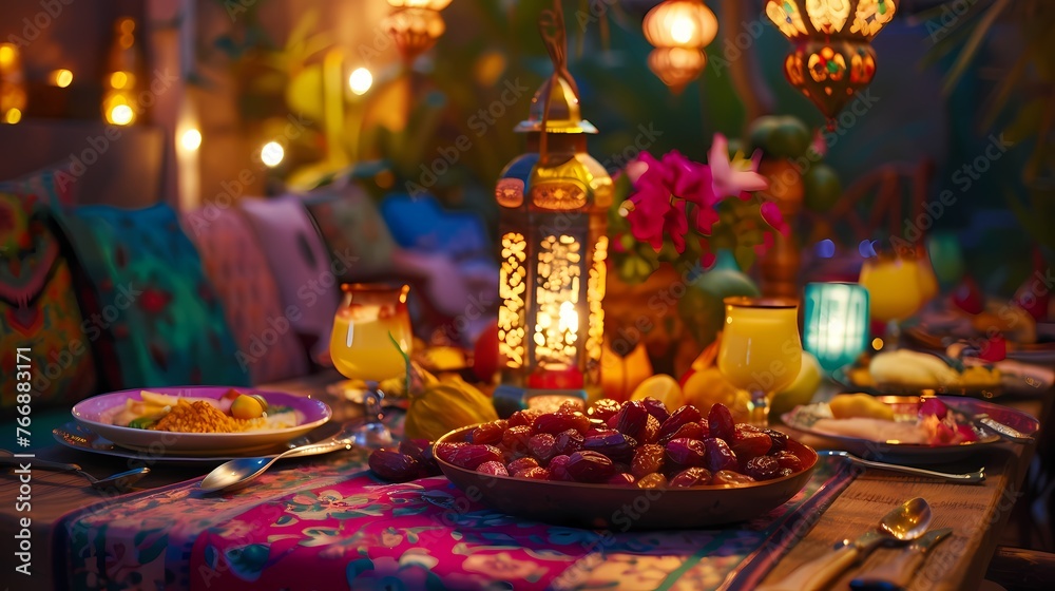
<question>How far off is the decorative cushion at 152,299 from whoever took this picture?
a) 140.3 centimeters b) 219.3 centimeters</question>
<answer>b)</answer>
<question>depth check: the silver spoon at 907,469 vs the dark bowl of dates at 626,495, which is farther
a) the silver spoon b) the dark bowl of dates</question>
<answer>a)</answer>
